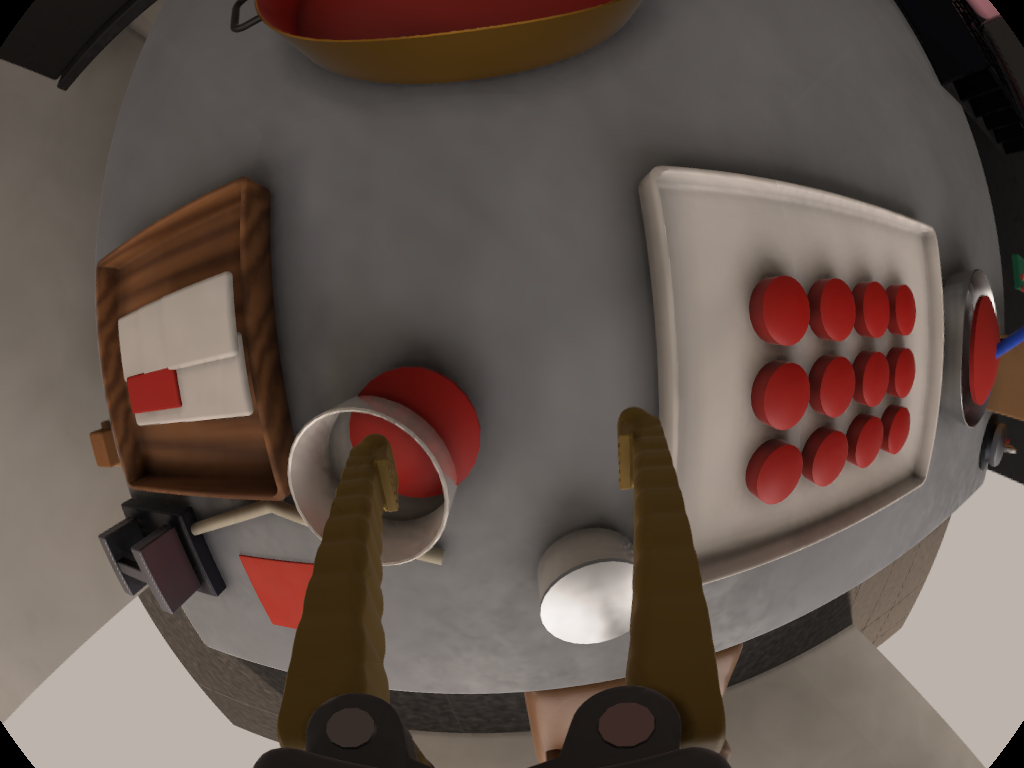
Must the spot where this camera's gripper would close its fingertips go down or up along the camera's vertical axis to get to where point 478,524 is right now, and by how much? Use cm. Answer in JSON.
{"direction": "down", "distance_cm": 9.0}

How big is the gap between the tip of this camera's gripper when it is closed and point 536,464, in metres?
0.10

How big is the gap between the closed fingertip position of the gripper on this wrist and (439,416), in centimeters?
6.8

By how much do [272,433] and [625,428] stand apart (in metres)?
0.28

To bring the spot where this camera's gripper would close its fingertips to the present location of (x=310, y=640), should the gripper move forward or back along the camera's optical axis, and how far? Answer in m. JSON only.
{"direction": "back", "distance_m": 0.167}

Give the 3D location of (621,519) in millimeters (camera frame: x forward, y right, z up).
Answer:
(331, 106, -131)

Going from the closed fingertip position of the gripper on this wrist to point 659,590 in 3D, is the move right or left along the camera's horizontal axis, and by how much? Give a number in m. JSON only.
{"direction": "right", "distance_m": 0.040}

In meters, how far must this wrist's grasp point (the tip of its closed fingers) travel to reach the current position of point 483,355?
0.10

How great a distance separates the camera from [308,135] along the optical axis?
267 mm

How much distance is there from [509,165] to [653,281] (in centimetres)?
15.7

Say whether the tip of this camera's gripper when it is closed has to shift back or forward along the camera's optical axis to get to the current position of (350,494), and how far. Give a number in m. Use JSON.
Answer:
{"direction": "back", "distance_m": 0.080}

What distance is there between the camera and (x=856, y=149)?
10.33 inches

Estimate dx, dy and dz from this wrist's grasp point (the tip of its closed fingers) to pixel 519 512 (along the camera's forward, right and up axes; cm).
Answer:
(9.9, 1.1, -7.6)

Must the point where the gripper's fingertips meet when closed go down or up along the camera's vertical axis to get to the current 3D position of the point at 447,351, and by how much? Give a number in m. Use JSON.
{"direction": "up", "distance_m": 0.070}

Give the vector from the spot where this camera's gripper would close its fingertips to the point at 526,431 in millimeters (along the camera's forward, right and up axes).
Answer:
(86, 17, 2)

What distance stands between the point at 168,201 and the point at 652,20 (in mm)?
601

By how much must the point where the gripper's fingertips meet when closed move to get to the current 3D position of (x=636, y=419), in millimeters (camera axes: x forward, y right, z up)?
(-23, 77, 22)

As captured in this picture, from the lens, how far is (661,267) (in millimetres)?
264

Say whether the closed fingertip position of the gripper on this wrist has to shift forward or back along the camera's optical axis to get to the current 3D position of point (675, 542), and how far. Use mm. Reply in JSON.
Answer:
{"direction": "back", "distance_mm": 137}

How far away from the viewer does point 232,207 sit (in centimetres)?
26.8
